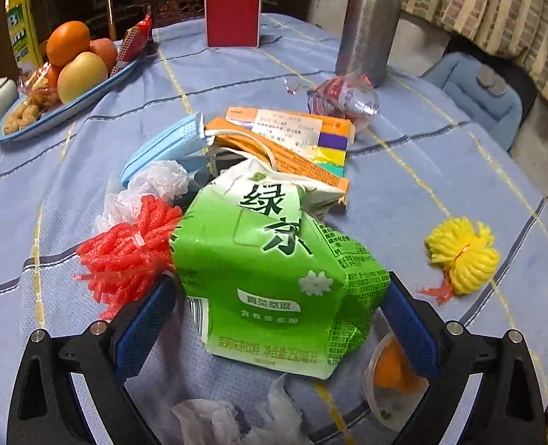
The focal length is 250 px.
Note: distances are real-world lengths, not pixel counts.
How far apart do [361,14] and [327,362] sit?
35.3 centimetres

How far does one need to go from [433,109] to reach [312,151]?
0.769 ft

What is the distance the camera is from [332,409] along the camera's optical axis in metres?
0.10

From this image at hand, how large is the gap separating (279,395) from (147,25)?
0.48 m

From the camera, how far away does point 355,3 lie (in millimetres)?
208

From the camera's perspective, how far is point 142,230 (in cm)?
10.0

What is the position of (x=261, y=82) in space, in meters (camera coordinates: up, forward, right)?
(0.172, 0.272, -0.016)

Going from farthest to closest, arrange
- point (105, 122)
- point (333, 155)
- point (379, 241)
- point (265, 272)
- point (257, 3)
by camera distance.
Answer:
1. point (257, 3)
2. point (105, 122)
3. point (333, 155)
4. point (379, 241)
5. point (265, 272)

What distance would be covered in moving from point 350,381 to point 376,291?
5.8cm

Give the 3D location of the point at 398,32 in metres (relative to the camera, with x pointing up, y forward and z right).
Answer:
(0.936, 0.850, 0.622)

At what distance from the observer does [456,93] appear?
2.220 feet

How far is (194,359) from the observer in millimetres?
109

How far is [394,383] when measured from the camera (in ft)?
0.29

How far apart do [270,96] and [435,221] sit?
0.21 metres

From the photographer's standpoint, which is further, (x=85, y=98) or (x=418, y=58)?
(x=418, y=58)

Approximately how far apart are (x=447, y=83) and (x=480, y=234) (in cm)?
96.3

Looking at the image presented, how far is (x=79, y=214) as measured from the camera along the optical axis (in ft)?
0.49

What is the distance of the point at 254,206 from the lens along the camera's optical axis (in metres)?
0.10

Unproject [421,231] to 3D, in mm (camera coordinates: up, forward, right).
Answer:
(-8, 162, 110)

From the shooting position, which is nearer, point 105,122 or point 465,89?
point 105,122

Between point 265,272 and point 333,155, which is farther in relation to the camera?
point 333,155

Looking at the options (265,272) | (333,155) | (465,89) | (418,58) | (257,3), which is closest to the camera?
(265,272)

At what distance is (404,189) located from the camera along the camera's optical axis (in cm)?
18.5
